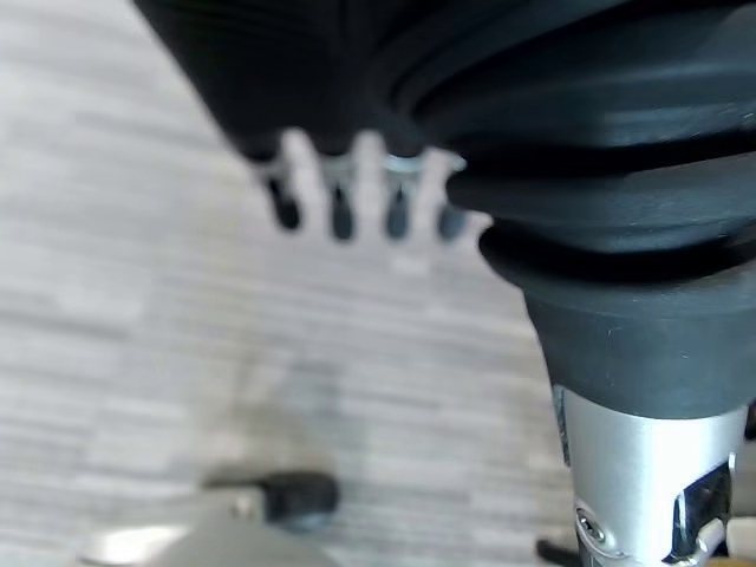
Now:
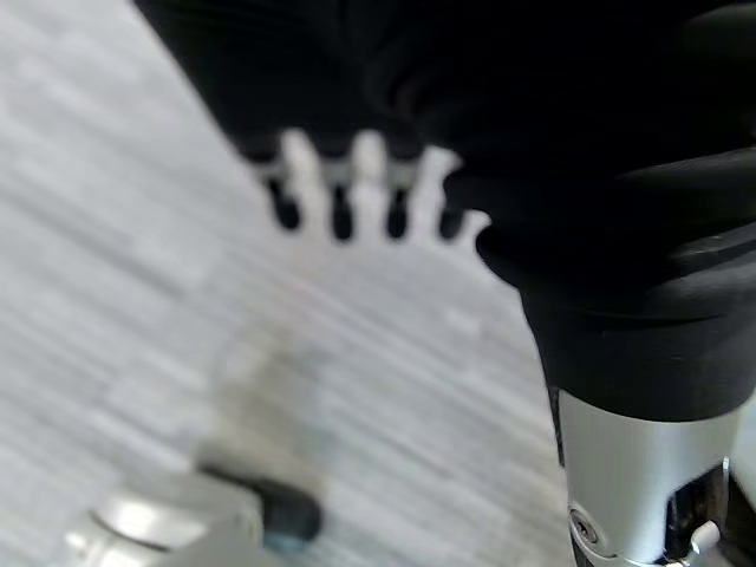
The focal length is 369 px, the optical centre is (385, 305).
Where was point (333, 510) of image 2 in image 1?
[347, 477]
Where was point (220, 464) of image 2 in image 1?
[222, 478]
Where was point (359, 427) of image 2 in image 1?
[345, 395]
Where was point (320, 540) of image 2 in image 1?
[342, 507]
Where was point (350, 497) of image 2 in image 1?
[359, 460]
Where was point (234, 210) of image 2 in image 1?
[147, 236]
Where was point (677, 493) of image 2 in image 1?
on the gripper
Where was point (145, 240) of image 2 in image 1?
[66, 295]
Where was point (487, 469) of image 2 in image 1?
[473, 388]
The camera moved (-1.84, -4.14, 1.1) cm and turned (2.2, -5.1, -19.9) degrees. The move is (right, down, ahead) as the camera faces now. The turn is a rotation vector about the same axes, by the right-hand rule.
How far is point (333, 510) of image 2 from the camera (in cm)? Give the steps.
Match in image 1: (347, 477)
Lens distortion: small
Corrected for the turn = (347, 477) rotated by (-2.2, 5.1, 19.9) degrees = (320, 474)
Shift in y = 474 - 510 = -36 px
Pixels from centre = 474 - 305 = 169 px
Depth = (focal length × move down - pixels from centre × move ahead) / shift = (369 × (-4.14) - 169 × 1.1) / (-36) = (-1527.66 - 185.9) / (-36) = -1713.56 / (-36) = 47.6 cm
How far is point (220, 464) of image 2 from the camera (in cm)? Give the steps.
Match in image 1: (222, 478)
Lens distortion: small
Corrected for the turn = (222, 478) rotated by (-2.2, 5.1, 19.9) degrees = (208, 429)
Shift in y = 429 - 464 = -35 px
Pixels from centre = 429 - 305 = 124 px
Depth = (focal length × move down - pixels from centre × move ahead) / shift = (369 × (-4.14) - 124 × 1.1) / (-35) = (-1527.66 - 136.4) / (-35) = -1664.06 / (-35) = 47.5 cm
